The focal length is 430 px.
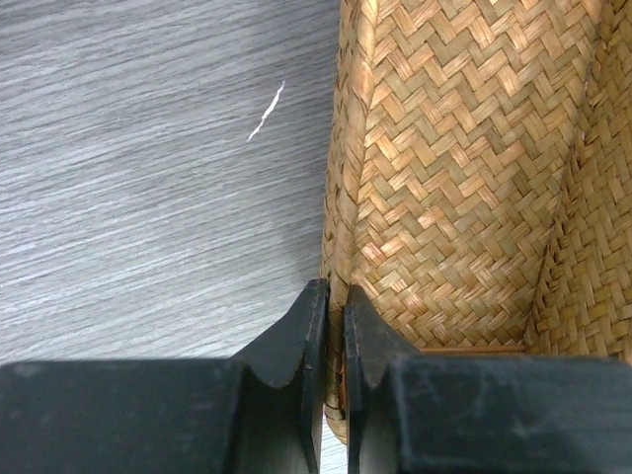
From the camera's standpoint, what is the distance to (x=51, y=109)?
0.15 meters

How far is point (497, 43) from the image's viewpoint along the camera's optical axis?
156 millimetres

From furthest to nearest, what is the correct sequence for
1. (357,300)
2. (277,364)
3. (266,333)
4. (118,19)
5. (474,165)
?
(474,165) → (118,19) → (357,300) → (266,333) → (277,364)

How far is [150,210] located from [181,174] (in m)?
0.02

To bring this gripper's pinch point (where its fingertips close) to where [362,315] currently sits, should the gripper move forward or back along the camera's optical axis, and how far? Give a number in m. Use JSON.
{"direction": "back", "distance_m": 0.042}

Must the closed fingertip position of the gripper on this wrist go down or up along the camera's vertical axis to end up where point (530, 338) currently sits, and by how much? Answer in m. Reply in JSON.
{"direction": "down", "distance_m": 0.028}

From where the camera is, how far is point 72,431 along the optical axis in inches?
1.23

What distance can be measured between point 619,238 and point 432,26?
0.10m

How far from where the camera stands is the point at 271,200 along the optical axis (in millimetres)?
171

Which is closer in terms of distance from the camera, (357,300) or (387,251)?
(357,300)

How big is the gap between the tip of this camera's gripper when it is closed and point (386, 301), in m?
0.05

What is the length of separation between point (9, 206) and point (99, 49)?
0.07 metres

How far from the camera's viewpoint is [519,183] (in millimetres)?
173

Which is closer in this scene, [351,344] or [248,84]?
[351,344]

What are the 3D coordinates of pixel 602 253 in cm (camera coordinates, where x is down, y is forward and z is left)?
(0.6, 14.9, -10.5)

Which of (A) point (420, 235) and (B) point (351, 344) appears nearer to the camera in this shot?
(B) point (351, 344)

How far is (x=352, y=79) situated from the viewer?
0.382 feet

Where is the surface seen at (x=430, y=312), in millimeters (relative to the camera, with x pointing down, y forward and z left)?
(34, 191, -52)

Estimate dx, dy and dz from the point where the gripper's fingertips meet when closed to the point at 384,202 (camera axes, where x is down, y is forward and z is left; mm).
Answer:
(-32, 23, -22)

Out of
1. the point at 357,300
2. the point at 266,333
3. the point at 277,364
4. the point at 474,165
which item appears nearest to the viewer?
the point at 277,364

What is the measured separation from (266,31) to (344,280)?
93 mm

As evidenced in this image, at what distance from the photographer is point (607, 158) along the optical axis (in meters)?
0.15

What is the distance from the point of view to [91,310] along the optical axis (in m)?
0.18

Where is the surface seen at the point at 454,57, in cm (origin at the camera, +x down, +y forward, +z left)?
(-6.7, 15.6, -5.2)

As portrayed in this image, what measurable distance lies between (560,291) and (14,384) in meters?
0.19

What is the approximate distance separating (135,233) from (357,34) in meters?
0.11

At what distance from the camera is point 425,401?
32 mm
